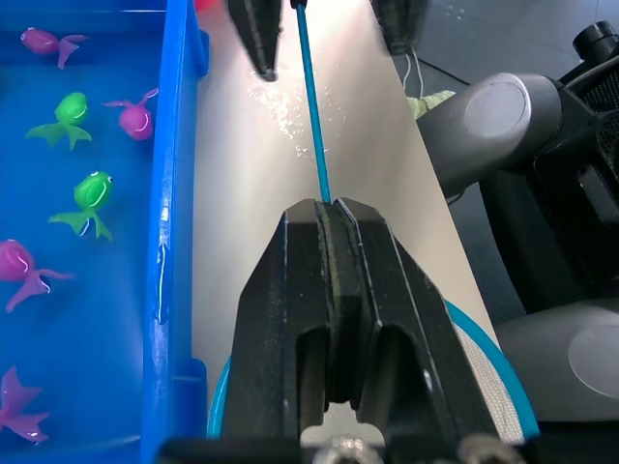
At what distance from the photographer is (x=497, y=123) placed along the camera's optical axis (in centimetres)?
36.1

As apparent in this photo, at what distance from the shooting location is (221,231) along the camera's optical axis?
23.3 cm

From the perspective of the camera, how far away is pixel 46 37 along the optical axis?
0.795 ft

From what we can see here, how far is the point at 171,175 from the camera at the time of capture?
0.16 metres

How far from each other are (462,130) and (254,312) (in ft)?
1.24

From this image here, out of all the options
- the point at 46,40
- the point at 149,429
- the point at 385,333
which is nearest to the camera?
the point at 385,333

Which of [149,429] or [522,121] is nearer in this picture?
[149,429]

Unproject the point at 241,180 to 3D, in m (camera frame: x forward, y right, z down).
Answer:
(0.255, -0.045, -0.035)

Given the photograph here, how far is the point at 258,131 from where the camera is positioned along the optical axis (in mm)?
277

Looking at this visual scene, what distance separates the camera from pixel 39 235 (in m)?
0.20

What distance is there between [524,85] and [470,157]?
8.0cm

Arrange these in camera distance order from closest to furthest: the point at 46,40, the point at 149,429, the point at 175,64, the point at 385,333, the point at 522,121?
the point at 385,333 → the point at 149,429 → the point at 175,64 → the point at 46,40 → the point at 522,121

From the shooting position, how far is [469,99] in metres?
0.38

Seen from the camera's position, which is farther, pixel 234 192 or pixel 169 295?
pixel 234 192

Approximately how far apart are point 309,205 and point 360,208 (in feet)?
0.03

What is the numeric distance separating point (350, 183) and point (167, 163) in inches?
5.31

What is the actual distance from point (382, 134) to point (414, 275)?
0.772ft

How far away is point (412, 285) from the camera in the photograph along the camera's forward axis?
6.3cm

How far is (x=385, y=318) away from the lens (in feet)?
0.19

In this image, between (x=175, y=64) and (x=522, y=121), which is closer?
(x=175, y=64)

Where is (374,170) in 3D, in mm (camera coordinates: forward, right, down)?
(269, 47, -43)

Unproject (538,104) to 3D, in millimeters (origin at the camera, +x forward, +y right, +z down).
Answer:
(350, 216, -119)

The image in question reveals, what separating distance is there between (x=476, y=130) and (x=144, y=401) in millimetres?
365
